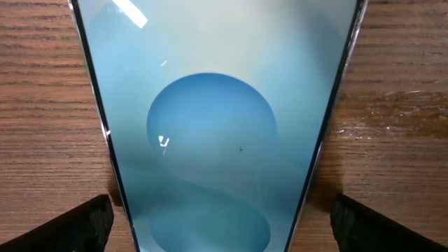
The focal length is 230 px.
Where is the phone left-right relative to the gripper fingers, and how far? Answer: Left: 0.1 centimetres
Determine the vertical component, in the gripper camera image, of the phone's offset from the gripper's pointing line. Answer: Up: 5.8 centimetres
